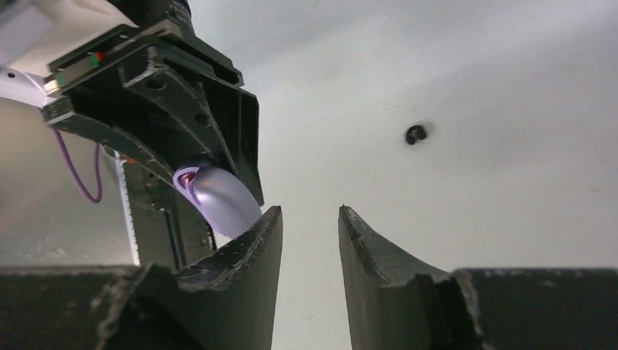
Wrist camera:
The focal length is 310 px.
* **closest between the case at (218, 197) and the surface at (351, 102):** The case at (218, 197)
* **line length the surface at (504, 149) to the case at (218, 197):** 13.3 inches
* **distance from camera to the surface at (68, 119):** 6.0 inches
